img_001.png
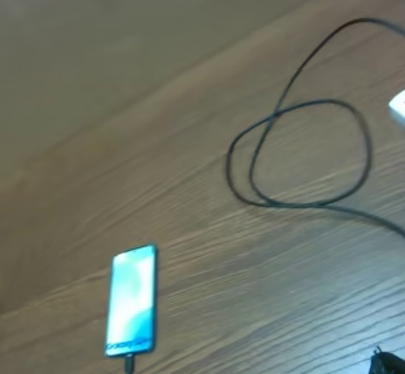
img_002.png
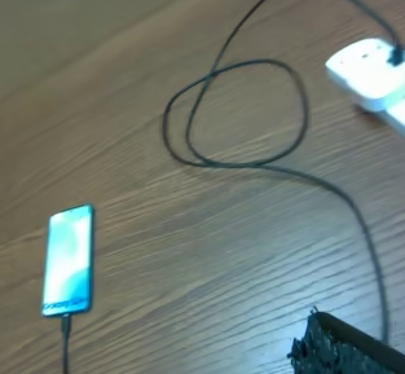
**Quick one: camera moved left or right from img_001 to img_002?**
right

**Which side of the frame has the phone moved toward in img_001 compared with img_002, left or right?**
right

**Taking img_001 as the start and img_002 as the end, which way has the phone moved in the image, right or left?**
left

